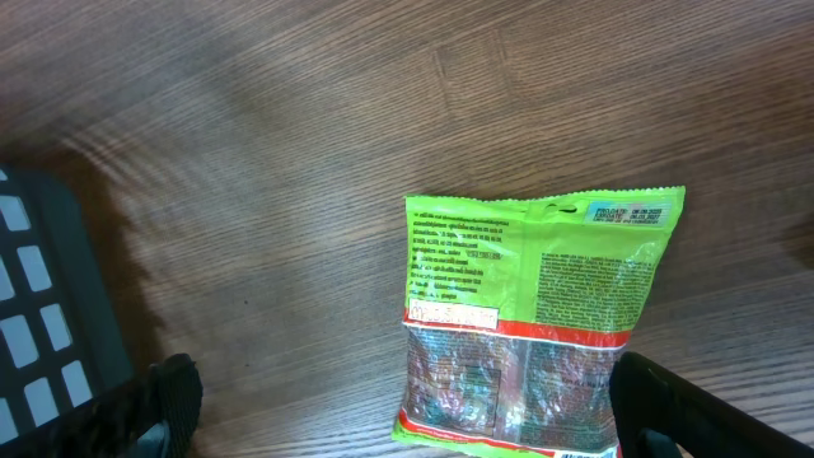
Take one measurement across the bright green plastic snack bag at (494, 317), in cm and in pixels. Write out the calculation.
Physical span ≈ 12.6 cm
Endpoints: (403, 313), (635, 325)
Span in pixels = √((635 - 403)² + (325 - 313)²) = 232 px
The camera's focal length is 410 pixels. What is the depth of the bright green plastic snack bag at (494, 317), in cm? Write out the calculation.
Distance from the camera = focal length × physical span / span in pixels = 410 × 12.6 / 232 = 22.3 cm
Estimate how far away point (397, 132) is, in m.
0.25
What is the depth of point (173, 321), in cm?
28.6
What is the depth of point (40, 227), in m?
0.25
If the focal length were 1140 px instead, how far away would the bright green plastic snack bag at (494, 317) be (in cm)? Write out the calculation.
Distance from the camera = focal length × physical span / span in pixels = 1140 × 12.6 / 232 = 61.9 cm
